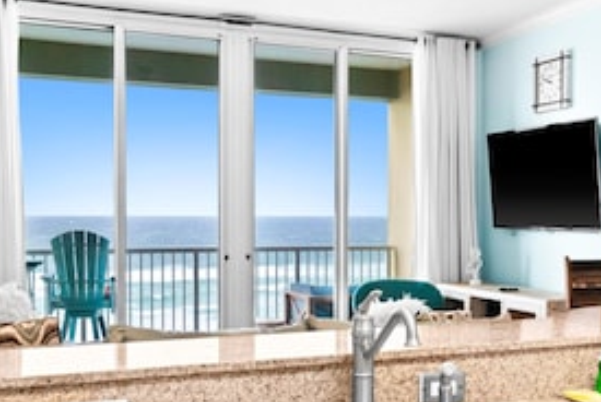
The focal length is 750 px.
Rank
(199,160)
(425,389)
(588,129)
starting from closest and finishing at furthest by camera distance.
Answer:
(425,389)
(588,129)
(199,160)

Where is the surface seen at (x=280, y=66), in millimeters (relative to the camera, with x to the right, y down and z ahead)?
(-146, -1123, 6513)

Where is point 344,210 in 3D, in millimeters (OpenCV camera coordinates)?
(365, 86, 6094)

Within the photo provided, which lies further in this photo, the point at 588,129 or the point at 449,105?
the point at 449,105

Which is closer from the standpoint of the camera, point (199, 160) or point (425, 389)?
point (425, 389)

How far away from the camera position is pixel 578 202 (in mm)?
4988

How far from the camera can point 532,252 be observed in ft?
18.6

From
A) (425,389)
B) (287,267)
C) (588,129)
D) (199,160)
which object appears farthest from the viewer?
(287,267)

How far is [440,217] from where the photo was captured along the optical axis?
20.1ft

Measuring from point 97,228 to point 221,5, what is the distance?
1837 millimetres

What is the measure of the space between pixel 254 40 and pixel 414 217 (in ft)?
6.26

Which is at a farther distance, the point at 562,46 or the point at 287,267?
the point at 287,267

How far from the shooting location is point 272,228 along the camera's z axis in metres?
6.13

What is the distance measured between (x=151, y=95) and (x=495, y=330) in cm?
441

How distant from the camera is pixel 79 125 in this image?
612 centimetres

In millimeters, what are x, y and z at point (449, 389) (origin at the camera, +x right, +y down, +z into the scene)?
(312, 396, 1534)

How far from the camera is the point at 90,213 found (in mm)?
5729

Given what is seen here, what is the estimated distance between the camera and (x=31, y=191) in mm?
5585

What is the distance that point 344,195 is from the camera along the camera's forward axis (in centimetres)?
609

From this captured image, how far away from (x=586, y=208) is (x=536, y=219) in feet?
1.79

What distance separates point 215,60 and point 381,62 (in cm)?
153

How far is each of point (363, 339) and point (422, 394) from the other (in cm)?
22

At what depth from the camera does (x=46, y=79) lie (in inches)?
237
